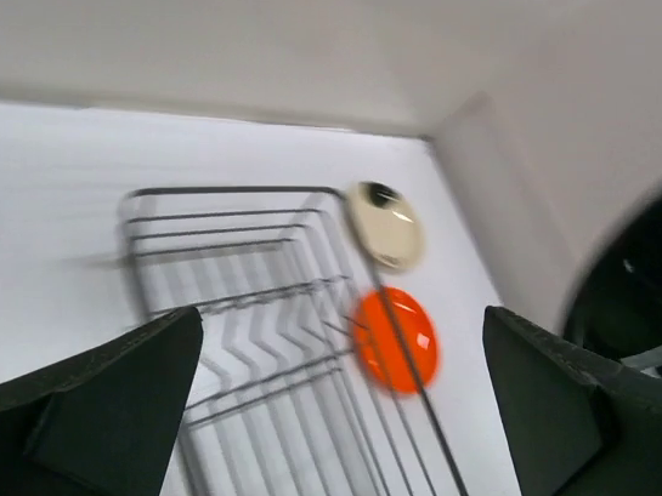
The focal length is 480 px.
**Question:** What's the depth to the surface at (33,308)? Roughly is fine.
**Answer:** 16 inches.

**Question:** Estimate the distance between the camera and the surface at (397,63). Roughly is fine.
**Answer:** 27 inches.

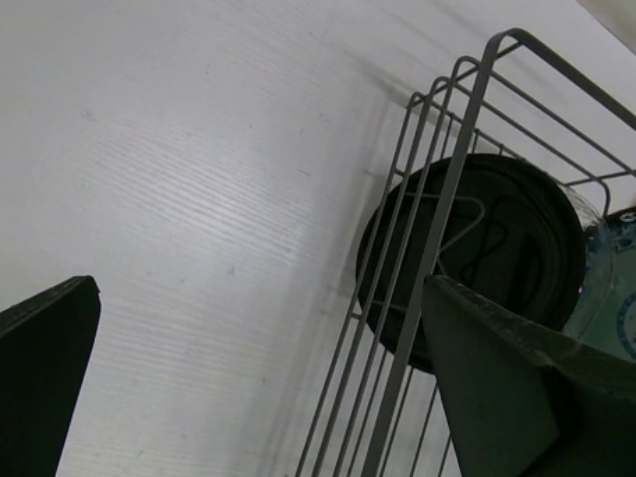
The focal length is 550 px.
**Question:** What's the depth to the surface at (69,403)? Roughly is fine.
**Answer:** 5 inches.

**Question:** Estimate the distance between the camera and the surface at (608,342). Roughly is fine.
**Answer:** 14 inches.

